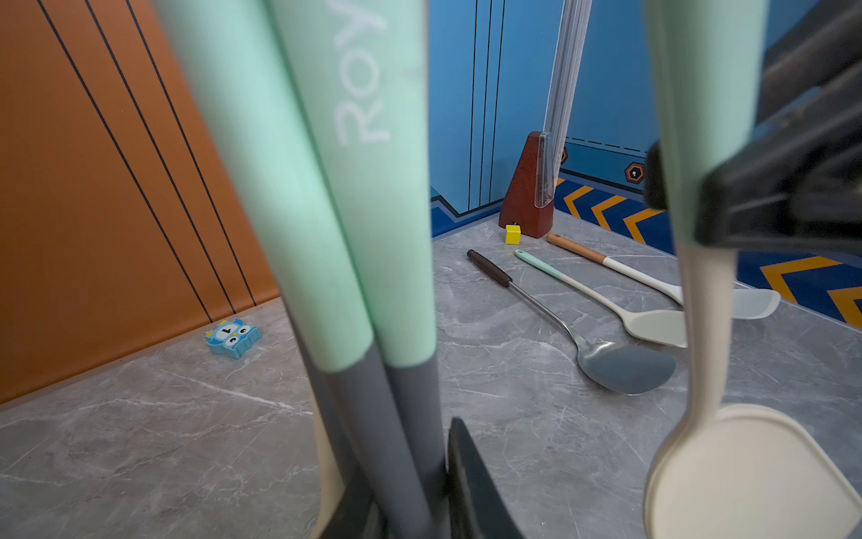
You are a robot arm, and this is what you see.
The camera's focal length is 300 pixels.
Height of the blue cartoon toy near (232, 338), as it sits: 1.6cm.
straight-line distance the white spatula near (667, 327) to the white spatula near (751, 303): 15.7cm.
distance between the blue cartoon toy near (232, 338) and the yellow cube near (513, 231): 54.8cm.
